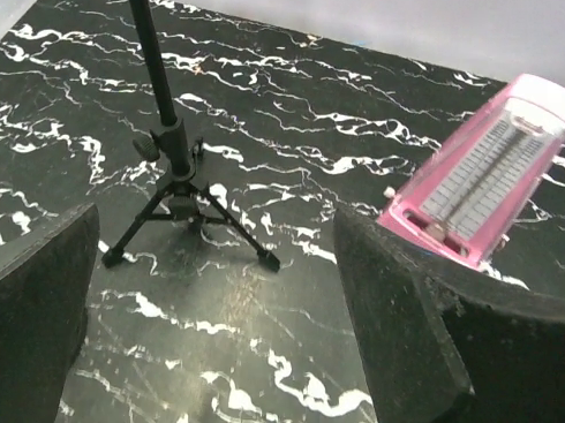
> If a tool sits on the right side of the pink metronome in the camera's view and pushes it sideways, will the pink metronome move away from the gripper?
No.
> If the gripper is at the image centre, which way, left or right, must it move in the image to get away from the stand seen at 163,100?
Right.
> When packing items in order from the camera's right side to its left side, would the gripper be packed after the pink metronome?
Yes.
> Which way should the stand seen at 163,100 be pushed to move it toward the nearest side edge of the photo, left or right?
Left.
